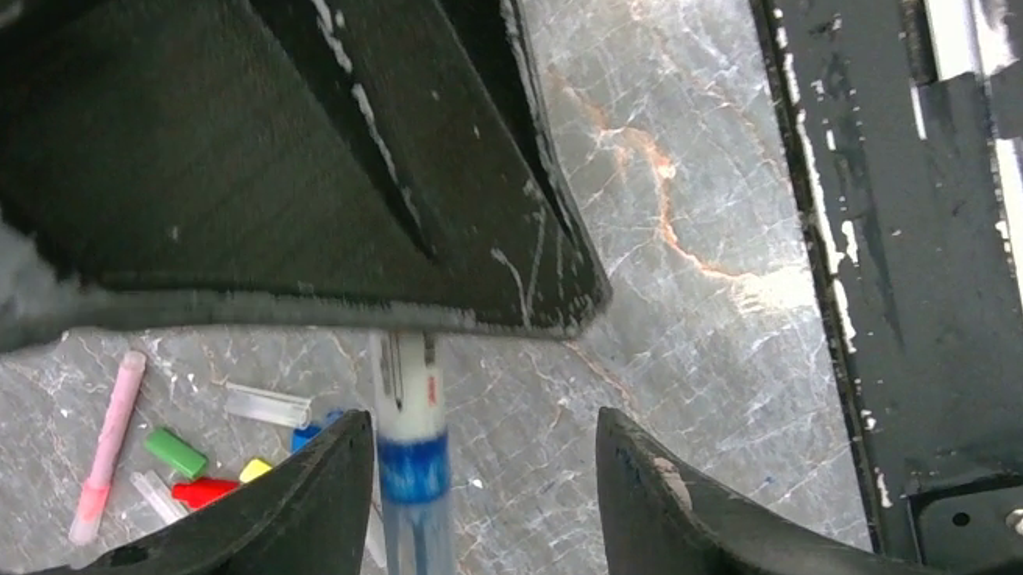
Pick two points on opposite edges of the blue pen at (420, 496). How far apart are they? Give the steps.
Actual span ≈ 1.0 cm
Opposite edges: (383, 499), (448, 495)
Span in the image = √((448 - 383)² + (499 - 495)²) = 65 px
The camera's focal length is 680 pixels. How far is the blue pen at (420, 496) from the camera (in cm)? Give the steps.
Distance from the camera = focal length × actual span / span in the image = 680 × 1.0 / 65 = 10.5 cm
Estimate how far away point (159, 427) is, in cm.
34.2
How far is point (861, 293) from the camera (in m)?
0.259
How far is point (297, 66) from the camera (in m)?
0.072
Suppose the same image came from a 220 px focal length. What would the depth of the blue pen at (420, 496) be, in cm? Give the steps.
Distance from the camera = focal length × actual span / span in the image = 220 × 1.0 / 65 = 3.4 cm
